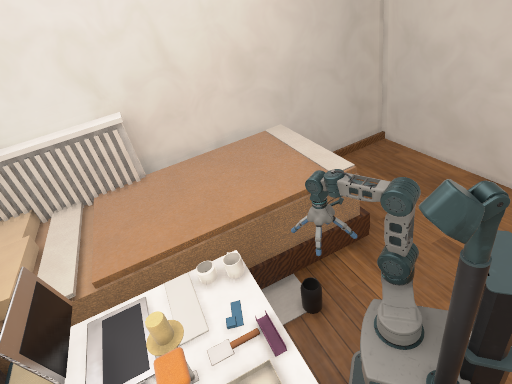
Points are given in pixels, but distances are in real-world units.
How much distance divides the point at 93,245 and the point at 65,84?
1.279 meters

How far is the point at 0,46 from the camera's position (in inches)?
85.02

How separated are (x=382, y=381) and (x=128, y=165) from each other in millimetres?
2396

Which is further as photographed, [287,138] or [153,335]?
[287,138]

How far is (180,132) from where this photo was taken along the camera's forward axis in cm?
292.2

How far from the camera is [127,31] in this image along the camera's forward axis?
241.8 cm

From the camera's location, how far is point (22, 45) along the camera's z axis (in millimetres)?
2204

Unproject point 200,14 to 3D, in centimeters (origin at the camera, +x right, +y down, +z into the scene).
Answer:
(-45.3, -144.9, 256.9)

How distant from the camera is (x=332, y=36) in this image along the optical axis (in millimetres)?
3125

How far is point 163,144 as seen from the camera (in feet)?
9.536

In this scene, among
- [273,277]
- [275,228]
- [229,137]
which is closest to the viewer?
[275,228]

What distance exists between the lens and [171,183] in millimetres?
2572

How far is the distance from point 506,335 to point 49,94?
2.929 meters

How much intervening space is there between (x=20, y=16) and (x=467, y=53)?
3.405 metres

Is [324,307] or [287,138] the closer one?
[324,307]

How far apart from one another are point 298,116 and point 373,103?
1.016m

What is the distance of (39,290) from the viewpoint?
1.219 metres

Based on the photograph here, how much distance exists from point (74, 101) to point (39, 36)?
47.2 cm

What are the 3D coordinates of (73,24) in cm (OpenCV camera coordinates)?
(-131.4, -120.6, 226.8)

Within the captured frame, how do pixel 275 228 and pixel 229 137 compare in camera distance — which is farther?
pixel 229 137

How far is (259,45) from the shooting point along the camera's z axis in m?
2.872

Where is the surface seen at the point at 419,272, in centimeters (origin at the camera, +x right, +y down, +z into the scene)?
(115.2, 56.7, 221.9)

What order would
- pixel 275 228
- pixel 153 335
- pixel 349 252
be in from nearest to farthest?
pixel 153 335 < pixel 275 228 < pixel 349 252
